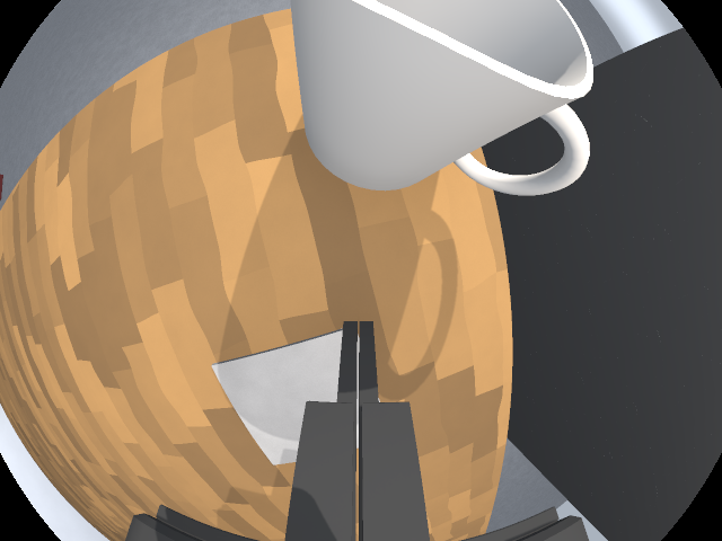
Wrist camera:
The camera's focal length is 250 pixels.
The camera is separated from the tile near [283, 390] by fourteen centimetres.
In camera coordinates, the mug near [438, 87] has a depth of four centimetres.
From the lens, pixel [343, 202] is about thirteen centimetres away.
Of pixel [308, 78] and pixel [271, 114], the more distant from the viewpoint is pixel [271, 114].
